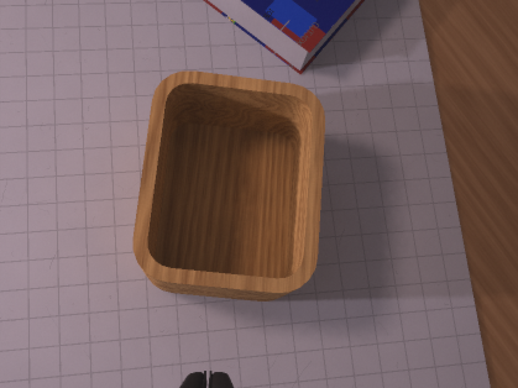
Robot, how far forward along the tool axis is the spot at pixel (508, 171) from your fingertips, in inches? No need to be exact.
Approximately 8 inches.
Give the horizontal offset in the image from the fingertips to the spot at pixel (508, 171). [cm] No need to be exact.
Right 18 centimetres.
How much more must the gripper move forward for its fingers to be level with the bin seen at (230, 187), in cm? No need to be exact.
Approximately 17 centimetres.
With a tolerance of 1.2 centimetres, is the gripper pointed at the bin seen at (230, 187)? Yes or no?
No.
